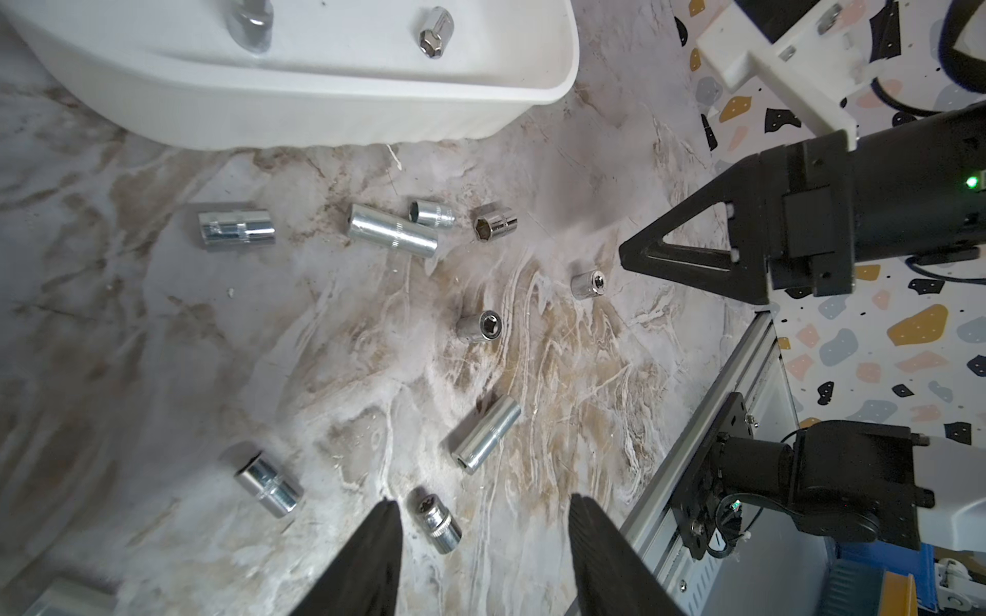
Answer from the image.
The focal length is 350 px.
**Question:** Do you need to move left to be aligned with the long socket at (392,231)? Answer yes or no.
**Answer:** yes

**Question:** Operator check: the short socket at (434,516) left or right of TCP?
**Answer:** left

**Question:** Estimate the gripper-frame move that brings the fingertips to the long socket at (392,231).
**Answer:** 5.0 cm to the left, 4.5 cm up, 11.8 cm forward

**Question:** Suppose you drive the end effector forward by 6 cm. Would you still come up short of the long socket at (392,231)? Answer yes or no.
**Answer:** yes

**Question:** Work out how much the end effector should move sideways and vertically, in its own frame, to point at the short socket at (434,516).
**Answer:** 2.7 cm to the left, 7.8 cm down

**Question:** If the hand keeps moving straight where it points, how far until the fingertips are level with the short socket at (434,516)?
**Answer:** 5.5 cm

